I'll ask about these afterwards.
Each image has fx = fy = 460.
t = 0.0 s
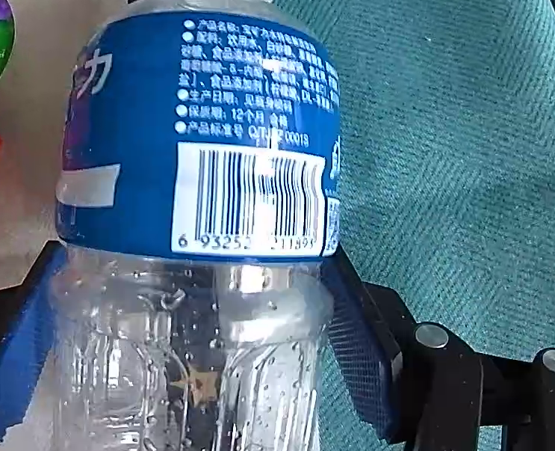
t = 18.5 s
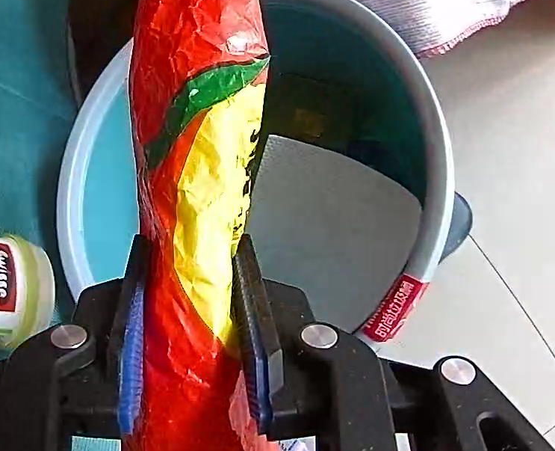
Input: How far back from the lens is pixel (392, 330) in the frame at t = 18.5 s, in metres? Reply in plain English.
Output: The camera is 0.195 m from pixel (392, 330) in the frame at t = 18.5 s.
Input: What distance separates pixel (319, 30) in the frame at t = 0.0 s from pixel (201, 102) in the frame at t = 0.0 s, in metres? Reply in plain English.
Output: The distance is about 0.072 m.
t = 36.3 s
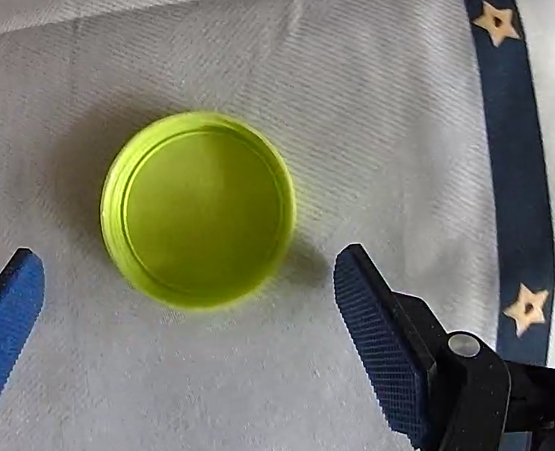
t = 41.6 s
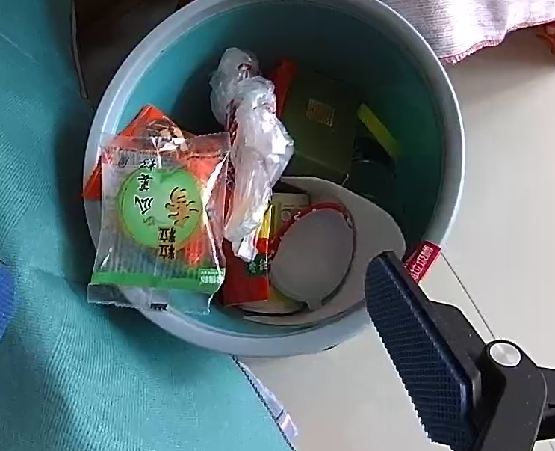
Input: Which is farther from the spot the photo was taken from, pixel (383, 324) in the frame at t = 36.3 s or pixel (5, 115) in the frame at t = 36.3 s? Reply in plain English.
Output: Pixel (5, 115) in the frame at t = 36.3 s sits farther back.
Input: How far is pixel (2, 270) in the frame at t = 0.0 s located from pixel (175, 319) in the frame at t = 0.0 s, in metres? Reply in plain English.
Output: Around 0.118 m.
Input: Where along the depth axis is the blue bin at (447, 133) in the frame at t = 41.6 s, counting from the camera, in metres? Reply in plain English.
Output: 0.235 m from the camera.
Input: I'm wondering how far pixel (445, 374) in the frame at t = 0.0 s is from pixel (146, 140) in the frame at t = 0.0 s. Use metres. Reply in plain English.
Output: They're about 0.067 m apart.
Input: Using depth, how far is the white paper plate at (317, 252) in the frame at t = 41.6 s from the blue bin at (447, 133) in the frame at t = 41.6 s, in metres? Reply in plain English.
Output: Looks like 0.119 m.
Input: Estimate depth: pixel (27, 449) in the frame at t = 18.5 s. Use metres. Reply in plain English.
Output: It's about 0.053 m away.
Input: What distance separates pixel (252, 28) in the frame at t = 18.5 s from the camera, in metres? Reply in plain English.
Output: 0.109 m or so.
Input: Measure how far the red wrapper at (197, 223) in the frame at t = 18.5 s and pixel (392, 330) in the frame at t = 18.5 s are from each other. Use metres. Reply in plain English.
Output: roughly 0.130 m
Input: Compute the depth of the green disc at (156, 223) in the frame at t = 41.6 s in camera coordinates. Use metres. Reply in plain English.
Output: Approximately 0.250 m.
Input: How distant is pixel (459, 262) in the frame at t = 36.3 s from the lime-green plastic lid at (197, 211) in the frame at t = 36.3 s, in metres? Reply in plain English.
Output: About 0.081 m apart.
